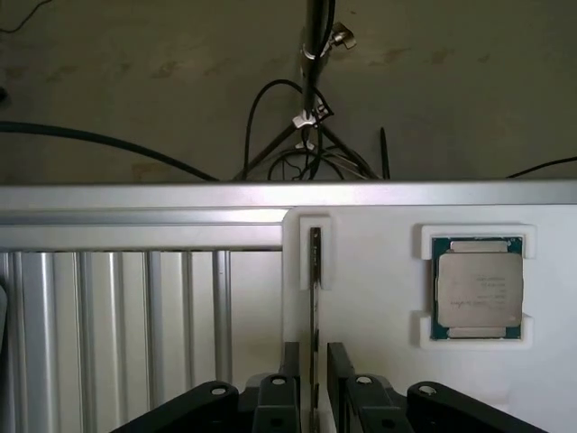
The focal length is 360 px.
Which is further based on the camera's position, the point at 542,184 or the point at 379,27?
the point at 379,27

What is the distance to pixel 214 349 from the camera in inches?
7.94

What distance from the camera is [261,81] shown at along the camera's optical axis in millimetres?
1033

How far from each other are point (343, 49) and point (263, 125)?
32.5 cm

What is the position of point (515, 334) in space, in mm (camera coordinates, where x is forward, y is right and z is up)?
(179, 116, -58)

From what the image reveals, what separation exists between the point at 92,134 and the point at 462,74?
1.050 m

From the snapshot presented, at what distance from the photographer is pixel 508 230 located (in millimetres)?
182

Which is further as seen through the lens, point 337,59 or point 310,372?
point 337,59

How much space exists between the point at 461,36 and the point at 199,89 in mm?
781

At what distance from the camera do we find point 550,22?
1022 millimetres

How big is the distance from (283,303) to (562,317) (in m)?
0.150

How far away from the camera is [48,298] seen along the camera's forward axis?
0.203 metres

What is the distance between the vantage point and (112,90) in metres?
1.044

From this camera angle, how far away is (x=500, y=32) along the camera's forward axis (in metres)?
1.025

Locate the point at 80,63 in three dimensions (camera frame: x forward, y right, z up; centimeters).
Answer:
(104.5, -61.7, 46.8)

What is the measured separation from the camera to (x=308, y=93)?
0.498m

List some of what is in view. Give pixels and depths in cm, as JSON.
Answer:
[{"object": "ram", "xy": [315, 298], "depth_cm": 19.0}]
